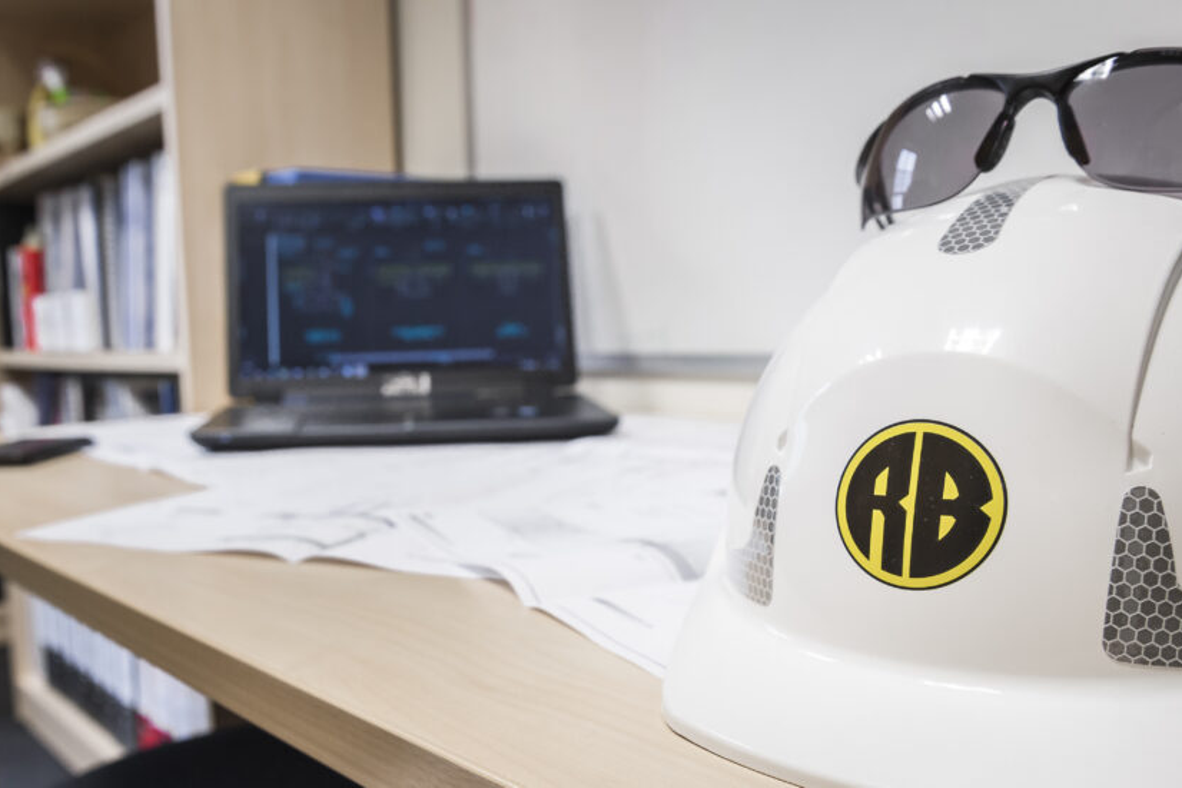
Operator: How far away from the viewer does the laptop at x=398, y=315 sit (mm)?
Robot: 1146 millimetres, roughly.
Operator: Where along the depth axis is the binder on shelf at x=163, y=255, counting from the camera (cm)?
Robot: Close to 148 centimetres.
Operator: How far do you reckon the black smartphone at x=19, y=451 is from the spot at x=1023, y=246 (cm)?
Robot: Straight line: 91 centimetres.
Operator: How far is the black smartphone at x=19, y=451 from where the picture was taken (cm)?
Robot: About 97 centimetres.
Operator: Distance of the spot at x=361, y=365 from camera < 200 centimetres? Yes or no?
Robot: Yes
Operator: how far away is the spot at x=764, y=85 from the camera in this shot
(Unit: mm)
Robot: 1073 millimetres, roughly.
